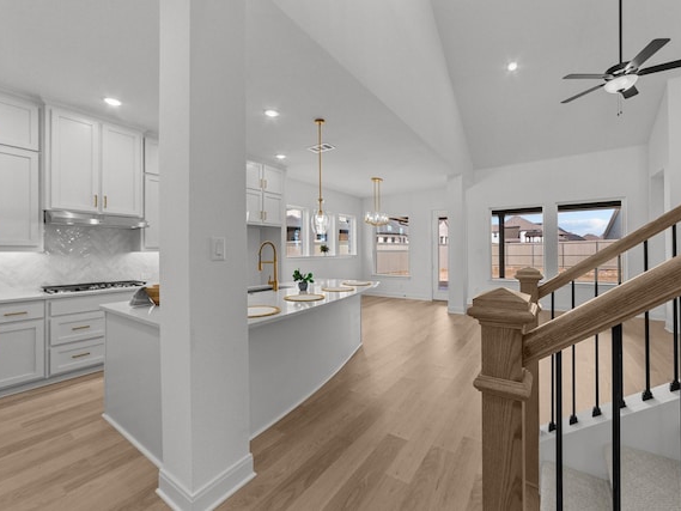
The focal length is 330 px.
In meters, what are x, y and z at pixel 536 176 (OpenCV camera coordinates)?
(3.71, -1.49, 6.14)

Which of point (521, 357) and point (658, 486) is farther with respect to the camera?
point (658, 486)

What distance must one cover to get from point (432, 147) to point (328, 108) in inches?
73.0

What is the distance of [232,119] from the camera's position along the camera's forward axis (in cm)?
169

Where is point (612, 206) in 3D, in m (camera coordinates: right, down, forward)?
(4.77, -0.86, 5.67)

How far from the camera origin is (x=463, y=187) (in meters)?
6.01

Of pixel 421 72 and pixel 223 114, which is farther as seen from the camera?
pixel 421 72

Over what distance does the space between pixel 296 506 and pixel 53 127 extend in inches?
149

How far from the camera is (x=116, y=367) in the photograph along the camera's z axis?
2277mm

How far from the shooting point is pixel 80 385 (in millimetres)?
3020

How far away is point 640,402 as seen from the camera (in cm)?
154

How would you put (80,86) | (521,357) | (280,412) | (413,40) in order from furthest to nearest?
(413,40), (80,86), (280,412), (521,357)

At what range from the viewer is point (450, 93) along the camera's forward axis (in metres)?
5.12

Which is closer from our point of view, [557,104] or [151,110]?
[151,110]

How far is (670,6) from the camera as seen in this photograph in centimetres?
357

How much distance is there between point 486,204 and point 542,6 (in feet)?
11.2

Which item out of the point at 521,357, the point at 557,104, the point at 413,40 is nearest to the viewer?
the point at 521,357

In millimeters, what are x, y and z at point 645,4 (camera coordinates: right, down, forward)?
(3417, -2811, 3610)

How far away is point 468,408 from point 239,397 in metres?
1.70

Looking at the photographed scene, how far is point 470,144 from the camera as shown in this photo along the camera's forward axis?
20.3 feet

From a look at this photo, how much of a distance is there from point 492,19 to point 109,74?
14.1 feet

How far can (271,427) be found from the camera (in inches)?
89.2

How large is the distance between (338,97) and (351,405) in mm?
2642
